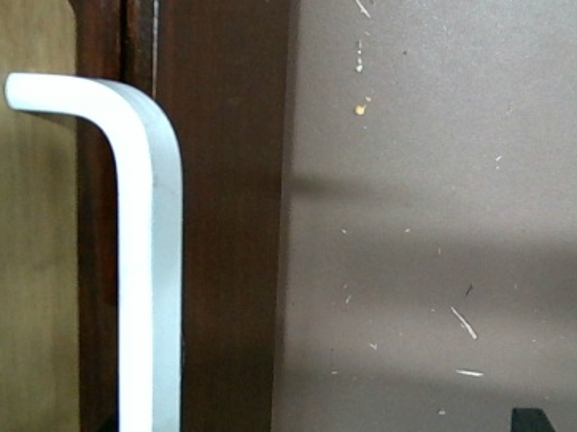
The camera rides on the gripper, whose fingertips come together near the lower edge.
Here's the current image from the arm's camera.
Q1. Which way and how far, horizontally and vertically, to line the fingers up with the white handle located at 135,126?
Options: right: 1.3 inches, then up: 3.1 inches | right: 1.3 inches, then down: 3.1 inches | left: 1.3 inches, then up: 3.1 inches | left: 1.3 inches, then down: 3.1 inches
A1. left: 1.3 inches, then up: 3.1 inches

